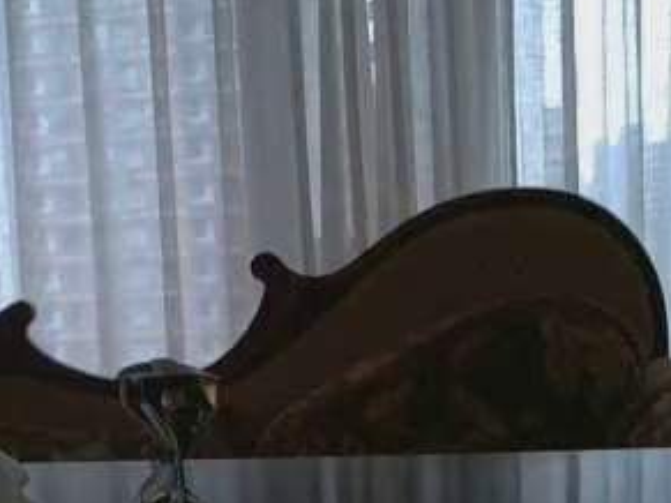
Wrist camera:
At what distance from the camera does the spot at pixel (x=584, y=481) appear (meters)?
0.59 meters.
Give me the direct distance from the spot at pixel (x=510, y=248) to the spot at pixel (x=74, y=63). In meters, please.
1.36 meters.
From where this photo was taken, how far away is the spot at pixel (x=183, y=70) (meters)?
2.53 meters.
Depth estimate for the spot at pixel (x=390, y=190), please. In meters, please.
2.53 meters.
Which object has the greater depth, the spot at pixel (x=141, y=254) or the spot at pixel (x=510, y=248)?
The spot at pixel (x=141, y=254).
